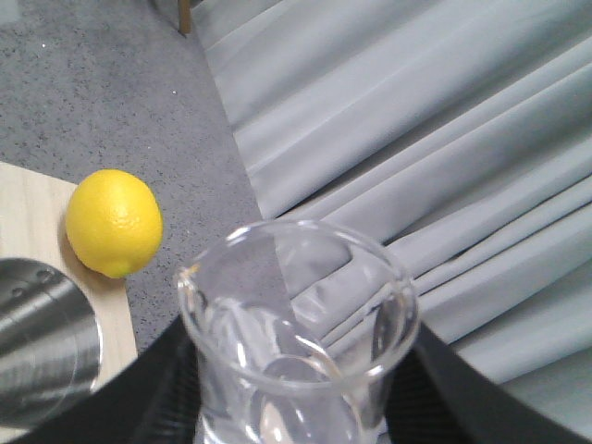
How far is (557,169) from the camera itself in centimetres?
52.1

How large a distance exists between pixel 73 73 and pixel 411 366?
497mm

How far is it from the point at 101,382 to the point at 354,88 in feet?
1.796

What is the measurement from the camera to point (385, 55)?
709mm

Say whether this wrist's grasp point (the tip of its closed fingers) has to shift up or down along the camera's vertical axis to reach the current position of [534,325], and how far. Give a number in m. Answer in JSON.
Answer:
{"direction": "down", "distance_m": 0.096}

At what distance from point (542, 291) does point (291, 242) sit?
516 millimetres

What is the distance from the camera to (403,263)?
581 mm

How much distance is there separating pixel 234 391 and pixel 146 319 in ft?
1.123

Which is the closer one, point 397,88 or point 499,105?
point 499,105

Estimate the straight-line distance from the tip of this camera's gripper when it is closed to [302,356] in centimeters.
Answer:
1.5

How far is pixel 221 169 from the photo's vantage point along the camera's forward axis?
0.669 metres

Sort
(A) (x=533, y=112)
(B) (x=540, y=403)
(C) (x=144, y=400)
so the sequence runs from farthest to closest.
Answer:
1. (A) (x=533, y=112)
2. (B) (x=540, y=403)
3. (C) (x=144, y=400)

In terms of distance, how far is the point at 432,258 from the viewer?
1.844ft

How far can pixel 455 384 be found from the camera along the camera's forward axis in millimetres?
78

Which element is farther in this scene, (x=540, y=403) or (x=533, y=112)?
(x=533, y=112)

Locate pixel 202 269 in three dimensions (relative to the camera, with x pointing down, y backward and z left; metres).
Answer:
(0.013, -0.099, 0.021)

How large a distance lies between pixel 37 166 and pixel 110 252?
12.5cm

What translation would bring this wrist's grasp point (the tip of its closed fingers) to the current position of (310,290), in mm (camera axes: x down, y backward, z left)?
(-11, -2, -2)

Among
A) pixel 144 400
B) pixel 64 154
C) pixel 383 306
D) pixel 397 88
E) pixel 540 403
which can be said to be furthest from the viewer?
pixel 397 88

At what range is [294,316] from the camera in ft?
0.400

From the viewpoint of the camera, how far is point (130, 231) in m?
0.316

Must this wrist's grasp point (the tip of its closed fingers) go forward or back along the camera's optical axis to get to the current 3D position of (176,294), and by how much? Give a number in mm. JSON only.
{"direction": "forward", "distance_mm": 329}

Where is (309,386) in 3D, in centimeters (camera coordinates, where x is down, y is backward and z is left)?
(2.8, -7.4, -0.2)

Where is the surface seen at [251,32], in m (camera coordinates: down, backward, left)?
(-0.311, -0.788, 0.084)

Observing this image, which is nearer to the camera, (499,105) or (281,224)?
(281,224)

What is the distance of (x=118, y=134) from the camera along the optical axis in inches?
19.42

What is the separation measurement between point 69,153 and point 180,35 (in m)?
0.446
